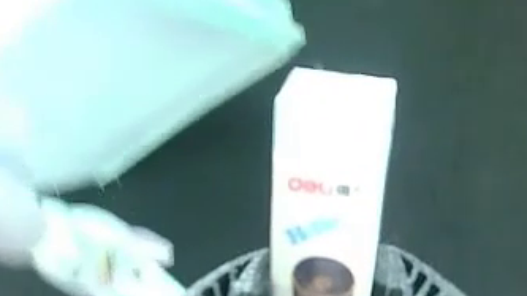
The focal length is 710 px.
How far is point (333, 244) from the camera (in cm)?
12.2
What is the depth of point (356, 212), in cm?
11.8
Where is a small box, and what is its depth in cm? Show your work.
Position in the image: (333, 187)
Edge pixels: (270, 247), (375, 258)
Span in the image = √((375 − 270)² + (258 − 247)²) = 106 px
Real span ≈ 1.8 cm
Distance from the camera = focal length × real span ÷ span in the image = 710 × 1.8 ÷ 106 = 12.1 cm
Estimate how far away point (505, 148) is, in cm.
36.2
